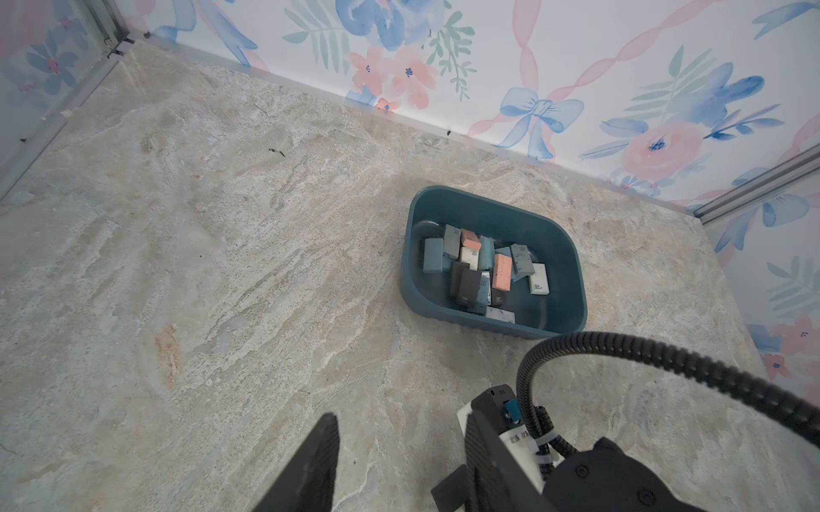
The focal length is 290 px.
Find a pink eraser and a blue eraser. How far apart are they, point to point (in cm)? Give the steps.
Pink eraser: at (502, 269), depth: about 39.1 cm
Blue eraser: at (434, 244), depth: about 38.3 cm
Offset in the image plane: about 9.9 cm
Depth offset = 39.1 - 38.3 = 0.8 cm
Total distance = sqrt(offset in the image plane^2 + depth offset^2) = sqrt(9.9^2 + 0.8^2) = 9.9 cm
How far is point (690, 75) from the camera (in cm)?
44.7
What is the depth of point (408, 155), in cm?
47.4
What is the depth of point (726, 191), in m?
0.630
